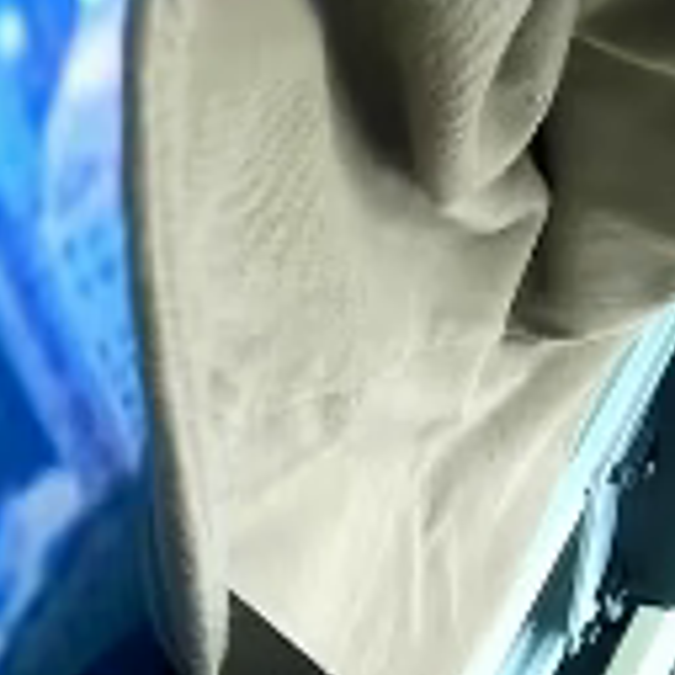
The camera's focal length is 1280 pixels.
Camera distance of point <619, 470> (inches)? about 17.4 in
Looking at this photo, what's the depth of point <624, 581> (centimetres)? about 52.9 cm
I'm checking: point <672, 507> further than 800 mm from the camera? no
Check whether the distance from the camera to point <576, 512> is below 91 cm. yes
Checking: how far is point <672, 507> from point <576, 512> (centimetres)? about 6.1 cm
